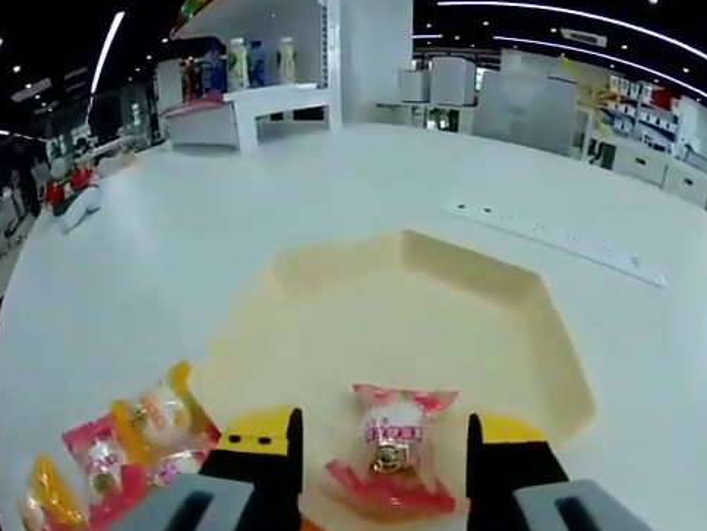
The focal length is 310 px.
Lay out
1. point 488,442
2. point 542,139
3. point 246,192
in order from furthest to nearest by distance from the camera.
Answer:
point 542,139, point 246,192, point 488,442

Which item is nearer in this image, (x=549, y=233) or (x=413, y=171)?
(x=549, y=233)

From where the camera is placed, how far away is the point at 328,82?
2.869 feet

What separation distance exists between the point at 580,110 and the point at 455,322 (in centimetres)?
204.5

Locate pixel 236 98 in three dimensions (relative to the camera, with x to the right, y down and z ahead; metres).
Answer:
(-0.313, -0.429, 0.679)

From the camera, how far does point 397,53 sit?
2.59m

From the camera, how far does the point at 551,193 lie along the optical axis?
0.41 meters

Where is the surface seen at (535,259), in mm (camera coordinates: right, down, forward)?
(174, -6, 262)

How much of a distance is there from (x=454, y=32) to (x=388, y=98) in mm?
3564

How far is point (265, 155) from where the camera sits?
67.2 cm

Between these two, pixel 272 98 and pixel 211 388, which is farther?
pixel 272 98

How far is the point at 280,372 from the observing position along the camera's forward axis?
158mm

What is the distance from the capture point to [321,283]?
0.720 feet

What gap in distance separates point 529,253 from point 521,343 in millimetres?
142

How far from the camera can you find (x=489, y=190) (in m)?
0.42

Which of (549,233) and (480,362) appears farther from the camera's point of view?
(549,233)

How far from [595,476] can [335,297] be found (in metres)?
0.20

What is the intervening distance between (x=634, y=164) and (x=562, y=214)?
6.019ft

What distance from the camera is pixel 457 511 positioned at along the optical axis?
80 mm

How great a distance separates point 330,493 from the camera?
9.0 cm

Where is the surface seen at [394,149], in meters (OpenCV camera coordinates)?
(0.087, -0.254, 0.642)

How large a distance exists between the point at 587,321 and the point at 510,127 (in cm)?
122.4

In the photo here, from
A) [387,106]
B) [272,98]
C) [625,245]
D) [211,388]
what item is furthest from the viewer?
[387,106]
